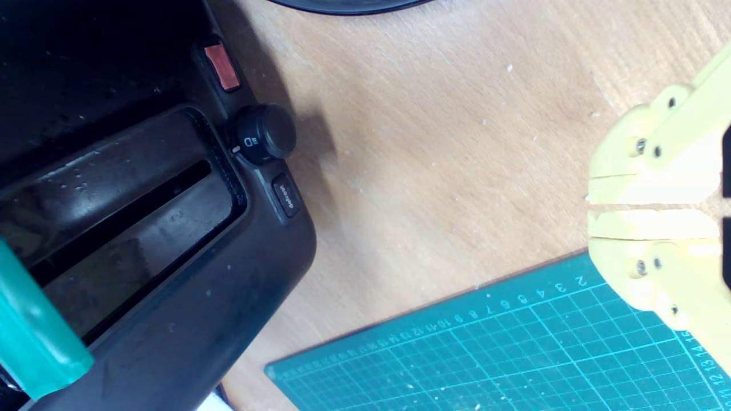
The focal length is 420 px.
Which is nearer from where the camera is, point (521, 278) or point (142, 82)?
point (142, 82)

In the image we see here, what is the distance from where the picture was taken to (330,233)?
36.4 centimetres

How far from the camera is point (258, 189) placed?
10.57 inches

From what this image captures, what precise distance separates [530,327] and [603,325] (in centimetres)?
4.9

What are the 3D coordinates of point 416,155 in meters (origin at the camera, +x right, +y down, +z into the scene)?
(0.044, -0.042, 0.292)

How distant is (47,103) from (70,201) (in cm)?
4.1

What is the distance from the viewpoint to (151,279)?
203mm

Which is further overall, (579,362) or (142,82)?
(579,362)

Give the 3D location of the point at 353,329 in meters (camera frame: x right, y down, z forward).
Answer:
(0.001, 0.112, 0.417)

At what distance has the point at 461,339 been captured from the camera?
35.9cm

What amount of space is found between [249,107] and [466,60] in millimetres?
133

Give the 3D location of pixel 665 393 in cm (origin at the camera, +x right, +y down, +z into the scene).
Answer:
(22.4, 12.7, 30.0)

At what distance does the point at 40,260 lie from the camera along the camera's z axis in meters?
0.165

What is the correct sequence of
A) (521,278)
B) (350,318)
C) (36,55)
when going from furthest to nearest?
(350,318) > (521,278) > (36,55)

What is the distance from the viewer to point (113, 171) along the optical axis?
0.194 m

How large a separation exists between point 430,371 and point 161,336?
26.7 cm

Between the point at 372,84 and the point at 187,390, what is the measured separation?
20.9cm

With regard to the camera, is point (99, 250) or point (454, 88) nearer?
point (99, 250)

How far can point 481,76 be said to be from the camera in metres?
0.249

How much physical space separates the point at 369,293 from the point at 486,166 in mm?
164

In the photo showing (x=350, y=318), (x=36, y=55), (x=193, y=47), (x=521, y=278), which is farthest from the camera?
(x=350, y=318)

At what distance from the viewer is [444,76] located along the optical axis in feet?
0.845

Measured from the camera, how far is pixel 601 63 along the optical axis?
221 millimetres
